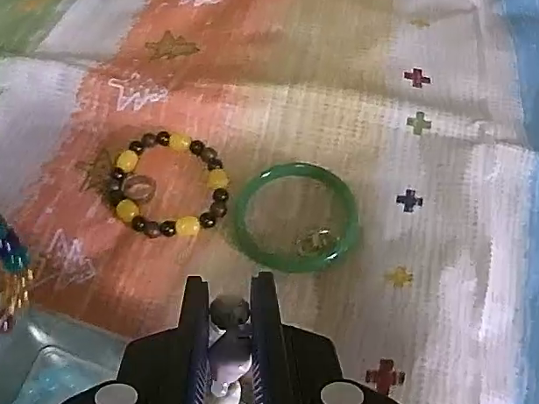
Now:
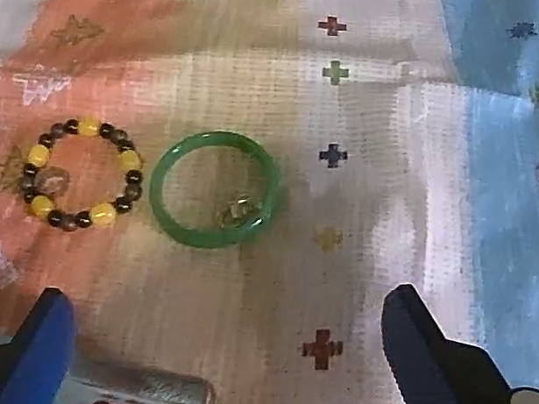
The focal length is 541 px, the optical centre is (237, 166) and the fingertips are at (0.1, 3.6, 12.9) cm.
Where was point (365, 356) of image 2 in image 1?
[424, 388]
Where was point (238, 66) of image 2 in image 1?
[329, 104]
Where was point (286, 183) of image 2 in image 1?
[363, 221]
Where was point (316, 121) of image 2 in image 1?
[396, 166]
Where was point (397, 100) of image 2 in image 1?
[472, 157]
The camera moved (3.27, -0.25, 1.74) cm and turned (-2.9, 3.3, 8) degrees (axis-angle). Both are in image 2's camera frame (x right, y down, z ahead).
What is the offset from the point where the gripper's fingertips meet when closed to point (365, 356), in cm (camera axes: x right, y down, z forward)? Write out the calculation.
In image 1: (424, 388)
Lens distortion: too large to triangulate
Depth by eye ≈ 23.6 cm
Right of the camera ≈ 6.0 cm
Down from the camera ≈ 8.9 cm
Offset = (right, down, depth) − fingertips = (6.0, 8.9, 23.6) − (0.1, 3.6, 12.9) = (5.9, 5.3, 10.7) cm
Between the fingers? no
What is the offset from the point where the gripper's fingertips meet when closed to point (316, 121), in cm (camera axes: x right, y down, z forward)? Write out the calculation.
In image 1: (396, 166)
Lens distortion: too large to triangulate
Depth by eye ≈ 32.2 cm
Right of the camera = (x − centre x) × depth / focal length = (316 − 237) × 32.2 / 541 = 4.7 cm
Down from the camera = (y − centre y) × depth / focal length = (121 − 166) × 32.2 / 541 = -2.7 cm
Offset = (right, down, depth) − fingertips = (4.7, -2.7, 32.2) − (0.1, 3.6, 12.9) = (4.6, -6.3, 19.3) cm
Between the fingers? no
